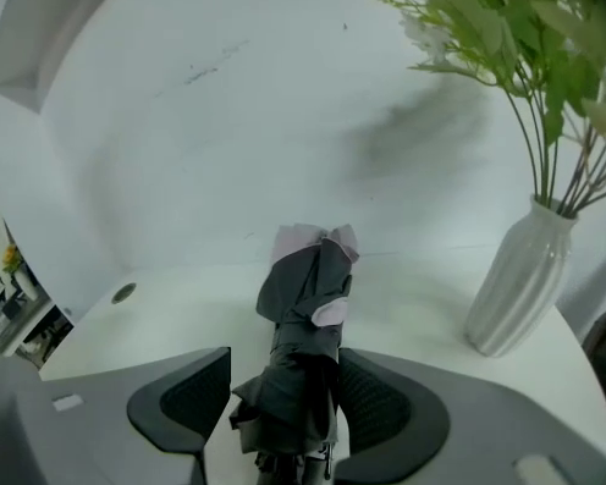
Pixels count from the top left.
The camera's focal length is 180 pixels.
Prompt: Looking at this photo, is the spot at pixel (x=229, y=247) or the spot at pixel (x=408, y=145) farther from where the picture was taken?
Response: the spot at pixel (x=229, y=247)

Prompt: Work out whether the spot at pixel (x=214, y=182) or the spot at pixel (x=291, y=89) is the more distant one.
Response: the spot at pixel (x=214, y=182)

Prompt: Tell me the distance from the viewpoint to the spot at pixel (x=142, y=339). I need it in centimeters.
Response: roughly 18.1 cm

